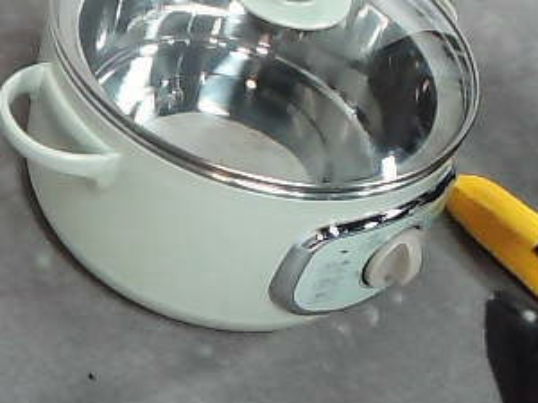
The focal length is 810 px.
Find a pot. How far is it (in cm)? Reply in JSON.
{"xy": [255, 95], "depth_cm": 56.6}
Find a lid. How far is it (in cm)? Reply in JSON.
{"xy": [242, 40], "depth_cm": 53.2}
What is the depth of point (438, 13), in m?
0.506
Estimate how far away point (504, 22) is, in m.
0.765
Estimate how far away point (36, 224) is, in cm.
49.3
